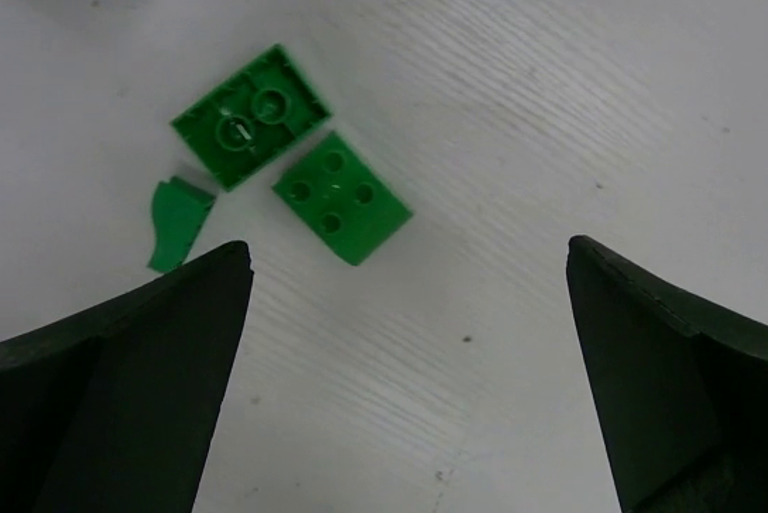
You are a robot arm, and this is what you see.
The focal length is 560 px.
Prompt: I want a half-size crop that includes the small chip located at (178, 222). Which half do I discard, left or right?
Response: Right

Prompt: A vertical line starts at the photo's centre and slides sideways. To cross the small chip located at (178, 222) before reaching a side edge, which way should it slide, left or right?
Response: Left

